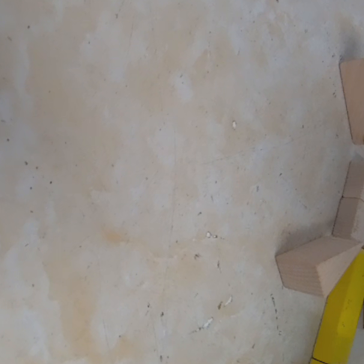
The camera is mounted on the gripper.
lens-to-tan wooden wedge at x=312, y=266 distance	11.5 inches
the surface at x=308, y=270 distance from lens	11.6 inches
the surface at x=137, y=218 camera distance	8.3 inches
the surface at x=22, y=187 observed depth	6.3 inches
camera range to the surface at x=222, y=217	10.3 inches
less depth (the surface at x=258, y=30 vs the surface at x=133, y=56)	the surface at x=133, y=56
